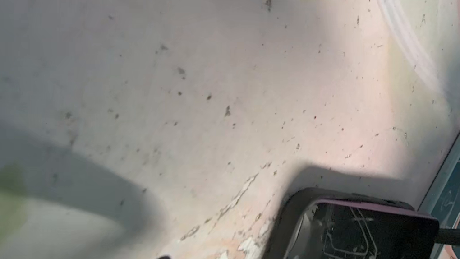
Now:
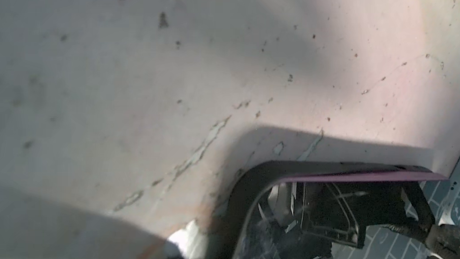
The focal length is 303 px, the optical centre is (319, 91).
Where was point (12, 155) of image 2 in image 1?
[136, 196]
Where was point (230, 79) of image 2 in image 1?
[260, 148]
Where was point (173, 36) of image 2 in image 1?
[232, 120]
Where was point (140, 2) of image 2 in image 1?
[217, 100]
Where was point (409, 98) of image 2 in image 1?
[380, 161]
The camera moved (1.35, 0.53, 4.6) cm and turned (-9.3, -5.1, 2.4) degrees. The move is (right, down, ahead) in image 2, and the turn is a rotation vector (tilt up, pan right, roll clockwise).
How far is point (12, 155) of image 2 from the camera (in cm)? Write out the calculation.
In image 1: (136, 196)
Lens distortion: small, but non-square pixels can throw off triangulation
Estimated depth ≈ 6.2 cm
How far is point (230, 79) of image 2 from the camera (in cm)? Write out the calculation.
In image 1: (260, 148)
Lens distortion: small, but non-square pixels can throw off triangulation
Estimated depth ≈ 9.1 cm
